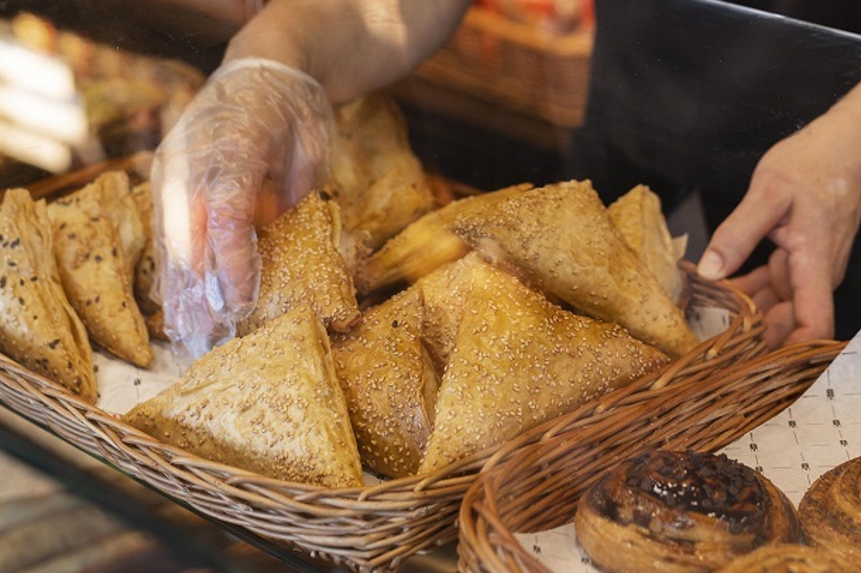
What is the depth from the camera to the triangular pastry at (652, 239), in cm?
90.8
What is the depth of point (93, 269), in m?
0.95
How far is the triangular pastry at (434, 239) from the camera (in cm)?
91.3
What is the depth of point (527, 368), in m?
0.79
